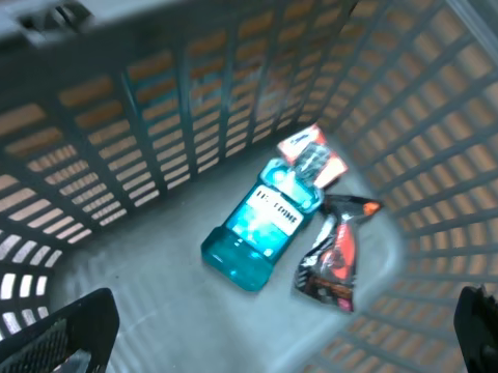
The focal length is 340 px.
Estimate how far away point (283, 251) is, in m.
0.366
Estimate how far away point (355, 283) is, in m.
0.394
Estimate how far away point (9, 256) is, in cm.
24.7
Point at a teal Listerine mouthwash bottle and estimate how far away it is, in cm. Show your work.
Location: (244, 245)
Opposite edges: (225, 274), (319, 145)
Size in the image = sqrt((319 - 225)^2 + (274 - 145)^2) = 160 px
True size ≈ 17.4 cm
Distance from the camera = focal length * true size / size in the image = 340 * 17.4 / 160 = 37.0 cm
